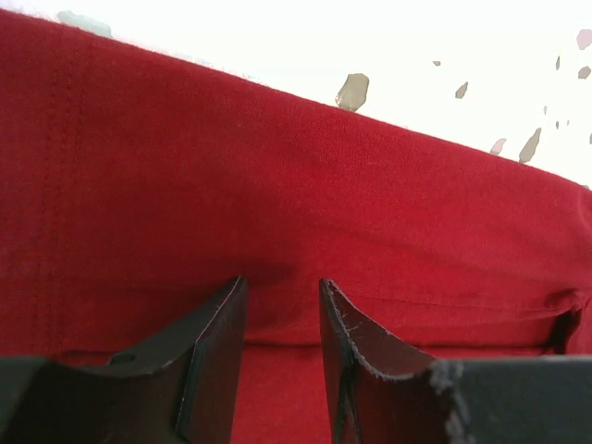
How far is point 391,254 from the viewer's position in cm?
18.8

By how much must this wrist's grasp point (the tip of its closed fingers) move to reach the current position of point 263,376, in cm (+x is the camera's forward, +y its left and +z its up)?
(2.4, 1.0, -4.8)

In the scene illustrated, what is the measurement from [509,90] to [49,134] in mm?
217

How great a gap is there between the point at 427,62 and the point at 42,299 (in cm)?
18.3

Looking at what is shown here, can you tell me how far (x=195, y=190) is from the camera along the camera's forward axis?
0.431 feet

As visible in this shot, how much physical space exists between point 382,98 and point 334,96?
0.026 meters

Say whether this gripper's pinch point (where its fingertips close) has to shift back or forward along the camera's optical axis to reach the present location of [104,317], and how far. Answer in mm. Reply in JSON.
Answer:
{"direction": "back", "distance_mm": 18}

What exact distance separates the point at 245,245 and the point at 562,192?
0.226 metres

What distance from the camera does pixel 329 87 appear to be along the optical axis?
0.147 metres

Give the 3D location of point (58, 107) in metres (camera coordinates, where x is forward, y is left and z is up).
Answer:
(0.104, 0.071, 0.034)

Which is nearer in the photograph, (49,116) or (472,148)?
(49,116)

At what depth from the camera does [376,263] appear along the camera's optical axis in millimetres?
185

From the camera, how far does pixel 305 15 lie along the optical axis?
133mm

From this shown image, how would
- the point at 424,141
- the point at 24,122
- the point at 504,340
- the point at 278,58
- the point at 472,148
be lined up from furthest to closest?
1. the point at 504,340
2. the point at 472,148
3. the point at 424,141
4. the point at 278,58
5. the point at 24,122

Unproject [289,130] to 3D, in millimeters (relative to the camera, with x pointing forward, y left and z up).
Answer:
(141, 5, 37)

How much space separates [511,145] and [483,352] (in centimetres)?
15.1

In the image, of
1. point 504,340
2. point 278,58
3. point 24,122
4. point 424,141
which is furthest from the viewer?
point 504,340

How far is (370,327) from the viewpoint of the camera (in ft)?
0.301

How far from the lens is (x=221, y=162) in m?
0.133

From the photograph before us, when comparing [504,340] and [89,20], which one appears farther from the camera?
[504,340]

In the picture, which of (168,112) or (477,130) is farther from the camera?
(477,130)

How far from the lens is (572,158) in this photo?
25.1 centimetres

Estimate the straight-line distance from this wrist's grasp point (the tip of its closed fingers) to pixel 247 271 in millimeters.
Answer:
16

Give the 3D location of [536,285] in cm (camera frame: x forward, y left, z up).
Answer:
(26.5, -17.5, -4.5)

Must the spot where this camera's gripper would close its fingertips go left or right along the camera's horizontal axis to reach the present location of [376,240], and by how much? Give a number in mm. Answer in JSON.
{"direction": "right", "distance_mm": 45}

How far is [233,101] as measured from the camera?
12.7 centimetres

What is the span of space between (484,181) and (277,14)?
14.6 centimetres
